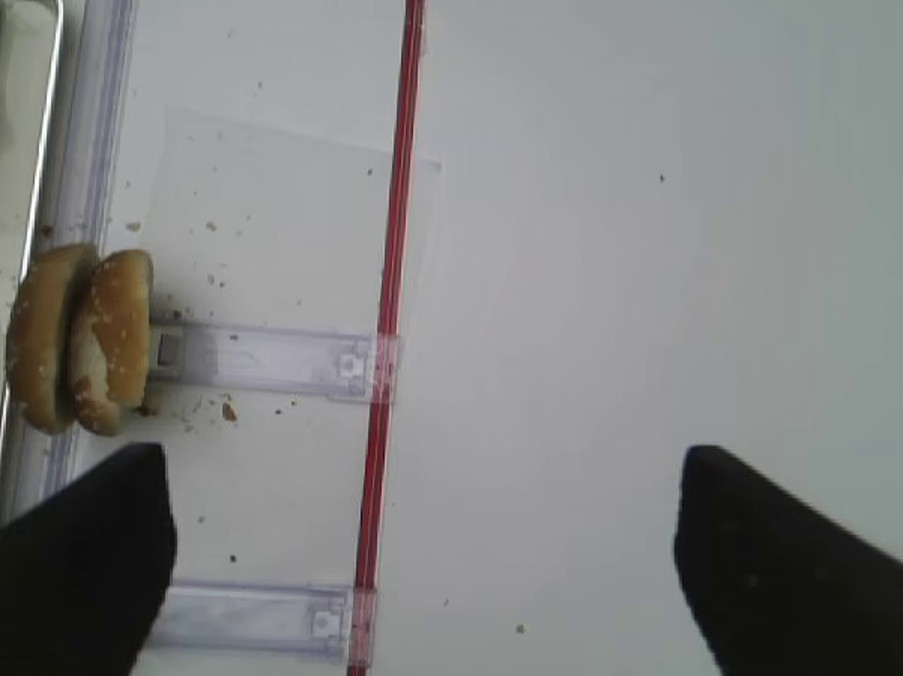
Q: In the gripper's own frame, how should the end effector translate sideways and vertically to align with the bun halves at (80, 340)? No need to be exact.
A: In the end effector's frame, pointing the fingers straight at the bun halves at (80, 340) calls for a shift of 15 cm left and 6 cm down.
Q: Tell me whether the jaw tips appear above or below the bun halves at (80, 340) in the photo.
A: The jaw tips appear below the bun halves at (80, 340) in the photo.
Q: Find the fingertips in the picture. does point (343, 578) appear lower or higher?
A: Point (343, 578) is lower in the picture.
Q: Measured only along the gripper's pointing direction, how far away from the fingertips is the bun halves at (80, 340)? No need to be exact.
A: Depth-wise, along the approach, the bun halves at (80, 340) lie in front of the fingers by 19 cm.
